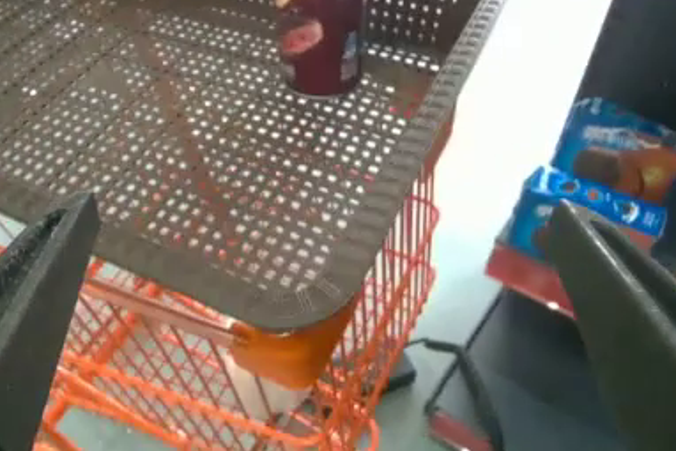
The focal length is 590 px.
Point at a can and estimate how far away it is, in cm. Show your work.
Position in the image: (314, 50)
Endpoints: (278, 9), (363, 9)
Apparent span = 363 - 278 = 85 px
True span ~ 6.2 cm
Depth = focal length * true span / apparent span = 590 * 6.2 / 85 = 43.0 cm
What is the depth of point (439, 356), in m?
1.149
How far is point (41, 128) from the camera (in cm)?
47.0
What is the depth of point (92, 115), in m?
0.477
